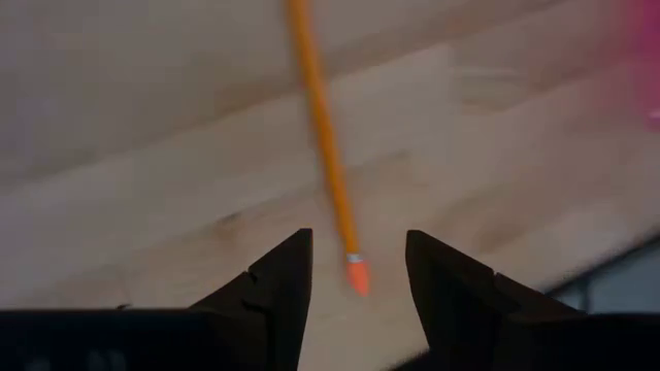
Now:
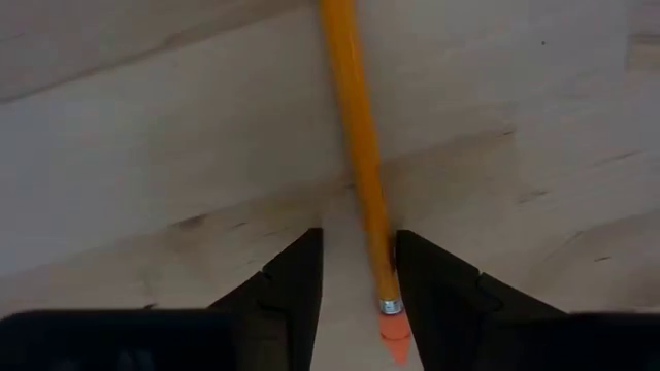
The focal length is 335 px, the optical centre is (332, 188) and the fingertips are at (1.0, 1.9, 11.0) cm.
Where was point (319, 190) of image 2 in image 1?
[306, 190]
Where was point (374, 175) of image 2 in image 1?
[338, 179]
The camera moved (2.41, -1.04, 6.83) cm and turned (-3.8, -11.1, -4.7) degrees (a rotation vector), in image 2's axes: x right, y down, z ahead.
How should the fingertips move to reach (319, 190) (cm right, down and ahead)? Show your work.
Match in image 1: (306, 190)
Lens distortion: small
Without the rotation = (306, 190) rotated by (3.8, 11.1, 4.7) degrees = (372, 168)
Shift in x = 372 - 319 = 53 px
Pixels from centre = 372 - 332 = 40 px
Depth = (focal length * move right - pixels from centre * move ahead) / shift = (335 * 2.41 - 40 * 6.83) / 53 = (807.35 - 273.2) / 53 = 534.15 / 53 = 10.1 cm
Right of the camera = (x - centre x) * depth / focal length = (319 - 332) * 10.1 / 335 = -0.4 cm
Down from the camera = (y - centre y) * depth / focal length = (190 - 188) * 10.1 / 335 = 0.1 cm
Offset = (right, down, depth) - fingertips = (-0.4, 0.1, 10.1) - (1.0, 1.9, 11.0) = (-1.4, -1.8, -0.9) cm
Is that point where the fingertips would close? no
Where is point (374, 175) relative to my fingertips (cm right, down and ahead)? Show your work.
Match in image 1: (338, 179)
Lens distortion: small
Without the rotation = (338, 179) rotated by (3.8, 11.1, 4.7) degrees = (406, 159)
Shift in x = 406 - 374 = 32 px
Pixels from centre = 406 - 332 = 74 px
Depth = (focal length * move right - pixels from centre * move ahead) / shift = (335 * 2.41 - 74 * 6.83) / 32 = (807.35 - 505.42) / 32 = 301.93 / 32 = 9.4 cm
Right of the camera = (x - centre x) * depth / focal length = (374 - 332) * 9.4 / 335 = 1.2 cm
Down from the camera = (y - centre y) * depth / focal length = (175 - 188) * 9.4 / 335 = -0.4 cm
Offset = (right, down, depth) - fingertips = (1.2, -0.4, 9.4) - (1.0, 1.9, 11.0) = (0.2, -2.3, -1.6) cm
Is that point where the fingertips would close? no
